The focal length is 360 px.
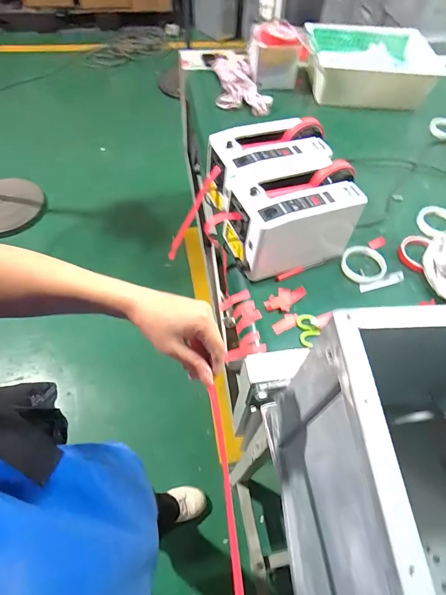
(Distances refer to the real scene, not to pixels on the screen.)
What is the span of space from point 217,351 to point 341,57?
1081 mm

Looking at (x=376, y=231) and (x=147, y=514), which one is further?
(x=376, y=231)

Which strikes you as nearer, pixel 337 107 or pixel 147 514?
pixel 147 514

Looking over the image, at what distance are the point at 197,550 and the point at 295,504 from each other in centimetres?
76.9

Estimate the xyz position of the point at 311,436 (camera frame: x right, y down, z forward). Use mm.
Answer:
(94, 148, 384)

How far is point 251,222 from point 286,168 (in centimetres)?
14.4

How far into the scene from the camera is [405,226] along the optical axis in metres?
0.810

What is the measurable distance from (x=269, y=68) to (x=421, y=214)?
2.137 feet

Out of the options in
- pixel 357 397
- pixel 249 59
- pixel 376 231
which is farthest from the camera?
pixel 249 59

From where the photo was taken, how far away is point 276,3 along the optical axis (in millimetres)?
1076

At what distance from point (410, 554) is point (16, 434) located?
29.0 centimetres

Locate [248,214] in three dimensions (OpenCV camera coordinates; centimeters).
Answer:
(4.3, -14.0, 60.7)

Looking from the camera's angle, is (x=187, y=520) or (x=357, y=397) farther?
(x=187, y=520)

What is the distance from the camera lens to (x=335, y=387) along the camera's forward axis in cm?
30.1

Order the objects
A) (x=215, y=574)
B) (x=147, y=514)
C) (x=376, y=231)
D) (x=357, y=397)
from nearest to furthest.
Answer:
(x=357, y=397)
(x=147, y=514)
(x=376, y=231)
(x=215, y=574)

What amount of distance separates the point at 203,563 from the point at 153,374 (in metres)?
0.646

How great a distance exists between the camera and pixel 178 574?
101.6 cm

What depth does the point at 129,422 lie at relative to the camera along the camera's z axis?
1.390 m

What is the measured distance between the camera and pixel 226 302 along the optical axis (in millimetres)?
683

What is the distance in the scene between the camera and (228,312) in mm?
947

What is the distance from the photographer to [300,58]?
1083 millimetres

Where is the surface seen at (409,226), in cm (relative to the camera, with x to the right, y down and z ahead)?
(41.9, -16.0, 81.0)

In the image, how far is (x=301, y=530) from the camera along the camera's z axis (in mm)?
434
